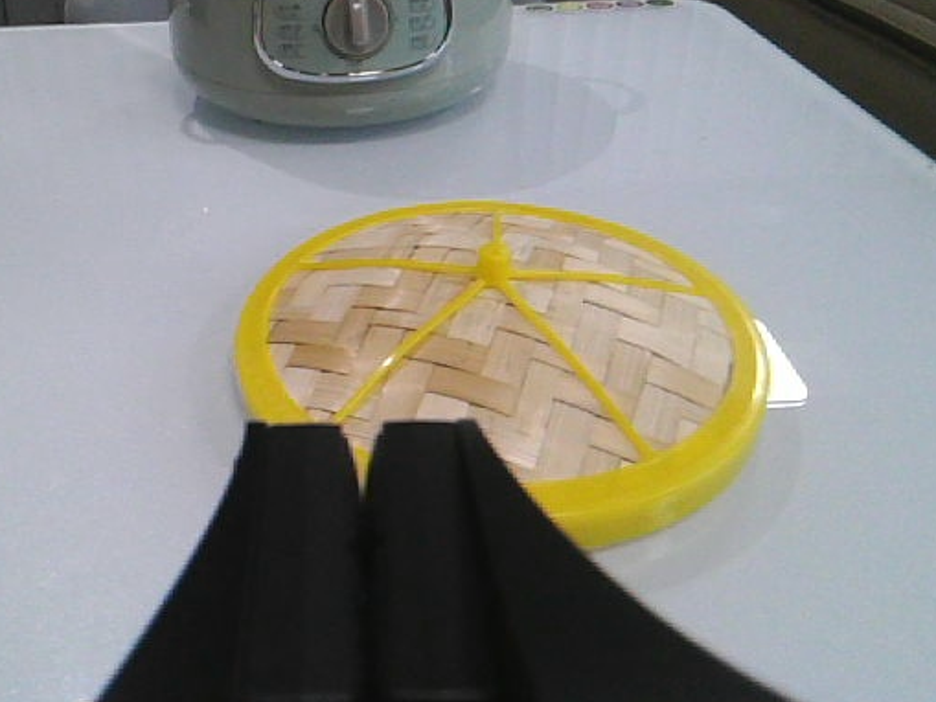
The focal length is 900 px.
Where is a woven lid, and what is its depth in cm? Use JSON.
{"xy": [605, 366], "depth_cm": 34.1}
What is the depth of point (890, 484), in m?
0.329
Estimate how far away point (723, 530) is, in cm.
31.3
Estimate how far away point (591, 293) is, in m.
0.377
